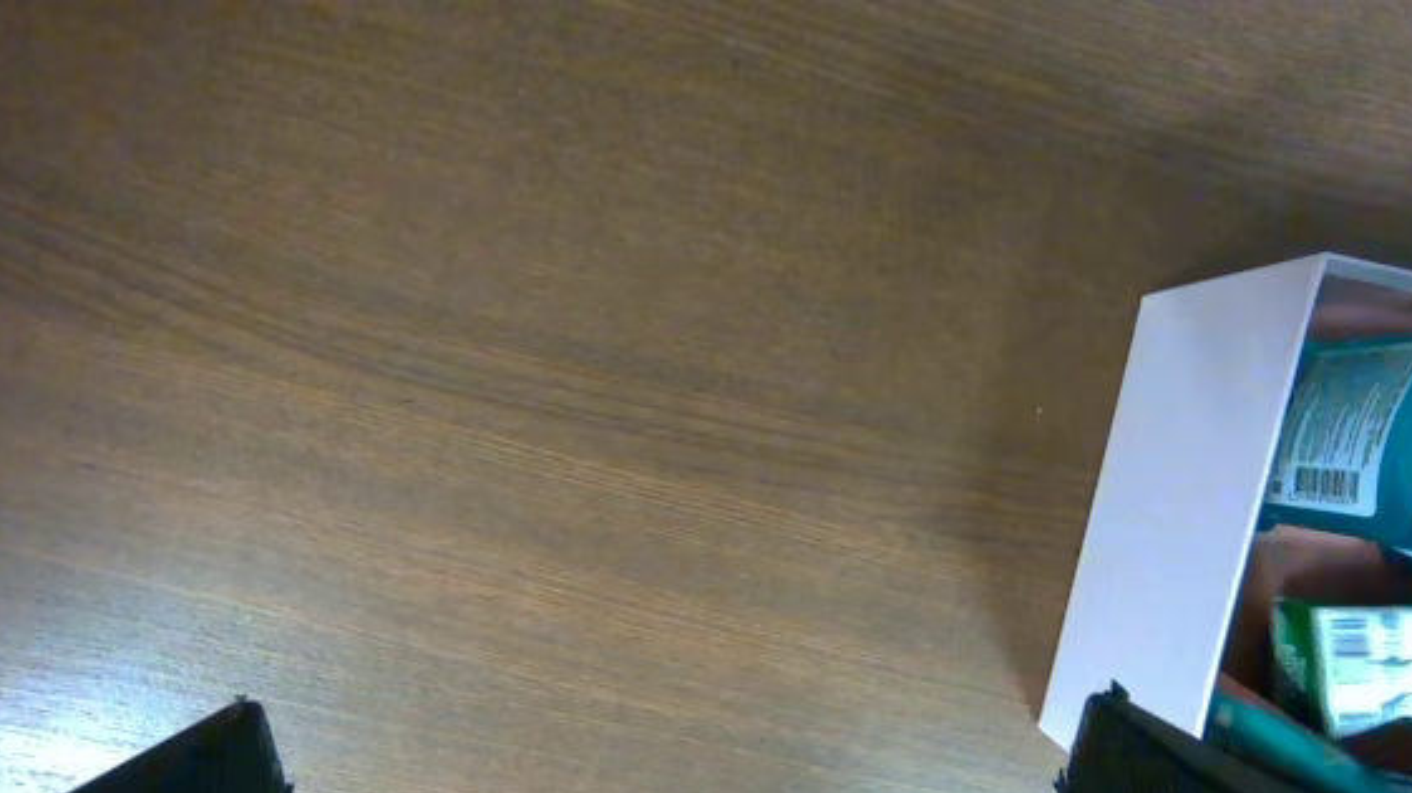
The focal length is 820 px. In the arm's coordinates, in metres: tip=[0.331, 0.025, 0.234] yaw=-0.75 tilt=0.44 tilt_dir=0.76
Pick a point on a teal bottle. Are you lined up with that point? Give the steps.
Teal bottle: at (1375, 479)
Spot straight below the gripper: (663, 525)
Gap right in the image: about 0.219 m
Gap up in the image: about 0.024 m
Image right, in the arm's axes = (cos(yaw), sin(yaw)) = (cos(-0.75), sin(-0.75)) = (0.732, -0.682)
Image up, in the arm's axes = (-sin(yaw), cos(yaw)) = (0.682, 0.732)
Move = gap right * image right + gap up * image up = 0.219 * (0.732, -0.682) + 0.024 * (0.682, 0.732) = (0.177, -0.132) m
Goal = tip + move = (0.331, 0.025) + (0.177, -0.132) = (0.508, -0.107) m
Length of the move = sqrt(0.177^2 + (-0.132)^2) = 0.221 m
Lined up (within 0.02 m)? 0.221 >= 0.02, so no
